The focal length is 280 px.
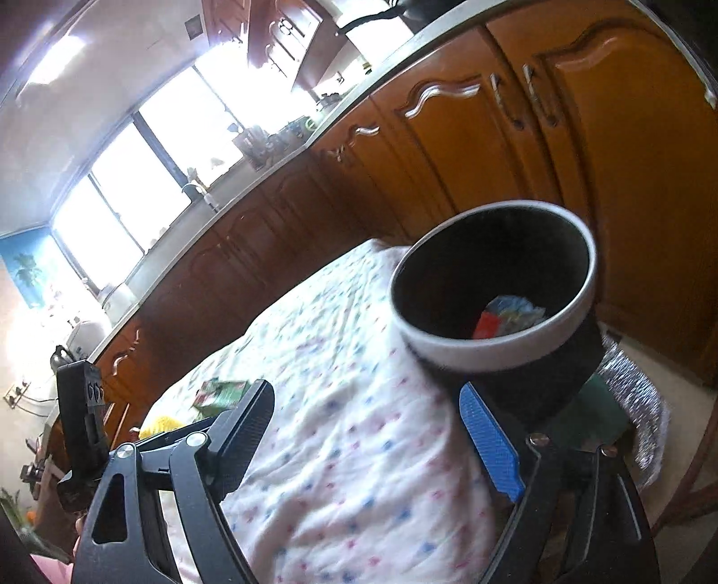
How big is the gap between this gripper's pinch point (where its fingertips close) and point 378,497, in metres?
0.09

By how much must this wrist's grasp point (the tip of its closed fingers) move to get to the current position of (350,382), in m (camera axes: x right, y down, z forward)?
(-0.014, 0.033, 0.127)

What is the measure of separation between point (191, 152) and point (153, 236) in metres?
0.76

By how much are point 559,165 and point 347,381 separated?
0.50 m

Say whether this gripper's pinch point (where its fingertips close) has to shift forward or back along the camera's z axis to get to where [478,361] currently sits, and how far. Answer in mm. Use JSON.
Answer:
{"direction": "forward", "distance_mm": 46}

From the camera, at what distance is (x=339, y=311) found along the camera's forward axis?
0.36 m

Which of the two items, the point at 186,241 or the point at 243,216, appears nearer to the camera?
the point at 243,216

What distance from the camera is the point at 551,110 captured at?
0.28 meters

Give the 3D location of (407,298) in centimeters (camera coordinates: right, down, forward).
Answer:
(4.2, -0.9, 27.1)

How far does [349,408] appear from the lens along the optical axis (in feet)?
0.77

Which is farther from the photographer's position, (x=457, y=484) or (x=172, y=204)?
(x=172, y=204)

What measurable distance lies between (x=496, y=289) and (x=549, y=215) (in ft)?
0.42

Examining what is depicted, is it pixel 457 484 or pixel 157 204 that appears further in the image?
pixel 157 204

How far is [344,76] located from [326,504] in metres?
2.11

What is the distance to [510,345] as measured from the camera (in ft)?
0.51

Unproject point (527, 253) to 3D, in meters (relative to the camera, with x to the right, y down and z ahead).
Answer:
(0.190, -0.064, 0.278)

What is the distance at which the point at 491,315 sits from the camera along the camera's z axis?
0.29 meters

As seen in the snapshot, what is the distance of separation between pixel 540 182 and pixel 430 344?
1.505 feet

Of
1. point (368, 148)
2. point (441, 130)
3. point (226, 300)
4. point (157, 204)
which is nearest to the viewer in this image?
point (441, 130)

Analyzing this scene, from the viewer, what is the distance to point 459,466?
0.496 feet

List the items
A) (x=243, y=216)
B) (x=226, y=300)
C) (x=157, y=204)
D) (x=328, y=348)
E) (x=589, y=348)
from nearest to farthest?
(x=589, y=348), (x=328, y=348), (x=243, y=216), (x=226, y=300), (x=157, y=204)

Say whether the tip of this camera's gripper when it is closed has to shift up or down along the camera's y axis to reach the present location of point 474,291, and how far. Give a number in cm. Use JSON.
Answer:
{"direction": "up", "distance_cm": 5.8}

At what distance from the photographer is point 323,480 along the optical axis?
0.611ft

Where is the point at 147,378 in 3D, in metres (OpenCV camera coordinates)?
(-1.102, 0.353, 1.052)

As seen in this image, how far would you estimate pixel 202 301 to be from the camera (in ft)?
4.88

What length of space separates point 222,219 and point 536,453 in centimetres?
166.8

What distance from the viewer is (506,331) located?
0.28 meters
